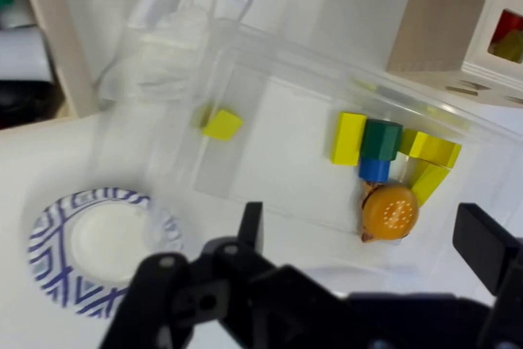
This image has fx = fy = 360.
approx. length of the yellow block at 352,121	0.060 metres
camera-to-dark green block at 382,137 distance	0.391 metres
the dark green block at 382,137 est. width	0.042 metres
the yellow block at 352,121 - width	0.032 metres
